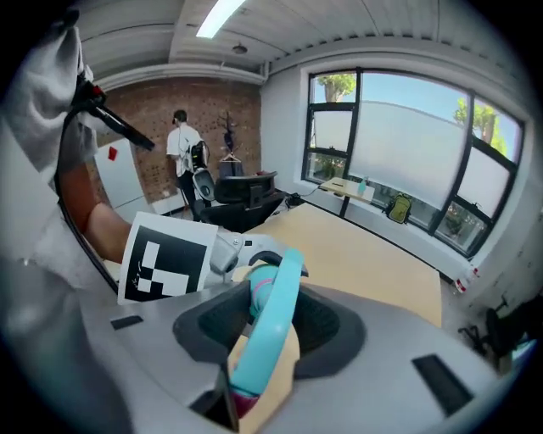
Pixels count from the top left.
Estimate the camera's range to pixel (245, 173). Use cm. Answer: Roughly 297.6 cm from the viewpoint.
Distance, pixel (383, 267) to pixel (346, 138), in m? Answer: 2.187 m or so.
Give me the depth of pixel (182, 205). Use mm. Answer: Approximately 2305 mm.
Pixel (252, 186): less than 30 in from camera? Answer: Yes.
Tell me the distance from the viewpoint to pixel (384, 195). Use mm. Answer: Approximately 1656 mm.
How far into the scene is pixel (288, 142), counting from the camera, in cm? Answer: It's roughly 235.4 cm from the lens.
